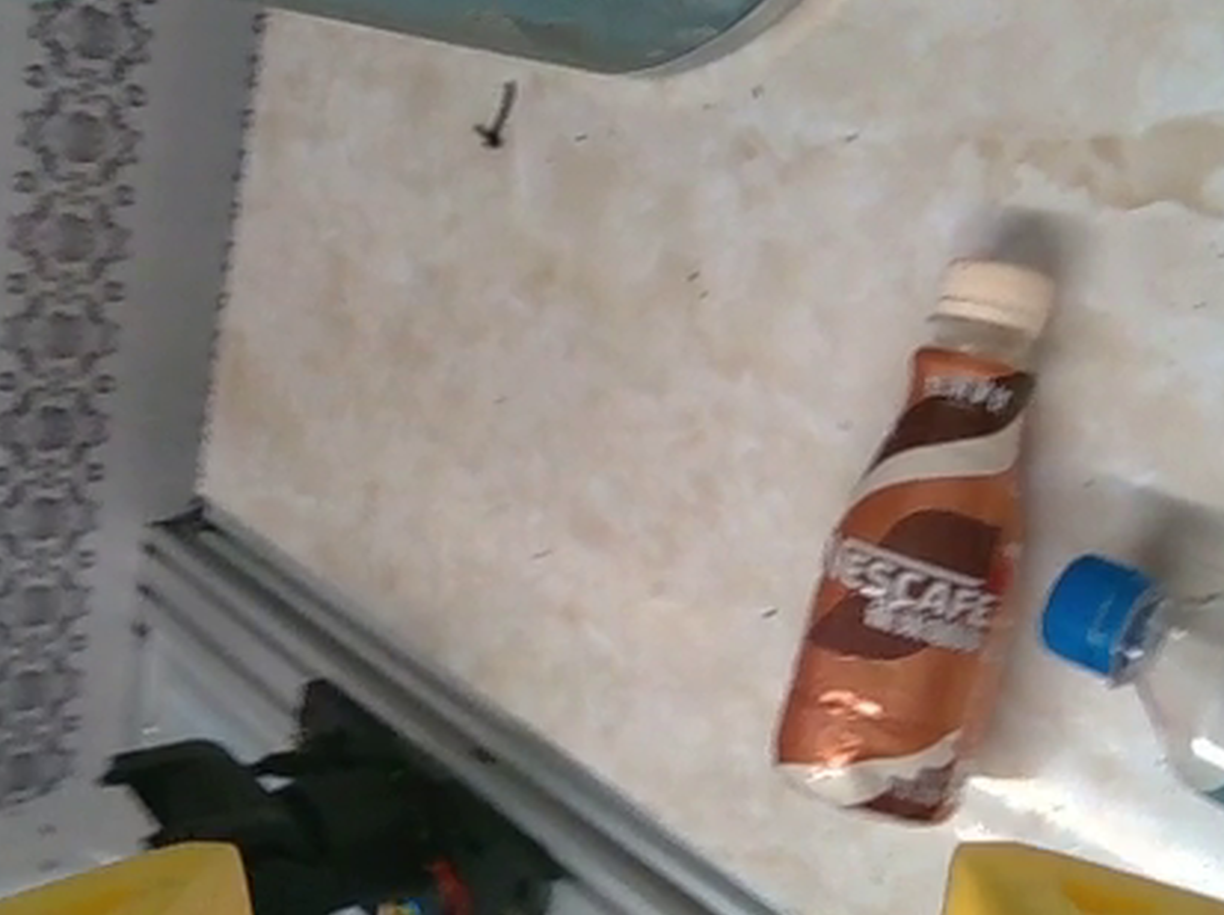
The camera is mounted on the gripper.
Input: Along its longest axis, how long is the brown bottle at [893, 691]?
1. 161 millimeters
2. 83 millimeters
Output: 1
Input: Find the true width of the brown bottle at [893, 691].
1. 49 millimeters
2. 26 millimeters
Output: 1
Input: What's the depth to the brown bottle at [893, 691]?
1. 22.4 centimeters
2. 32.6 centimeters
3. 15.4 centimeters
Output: 2
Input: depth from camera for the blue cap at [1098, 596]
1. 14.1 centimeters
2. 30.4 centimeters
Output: 2
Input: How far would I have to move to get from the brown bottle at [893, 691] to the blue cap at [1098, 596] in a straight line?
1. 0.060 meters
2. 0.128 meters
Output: 1
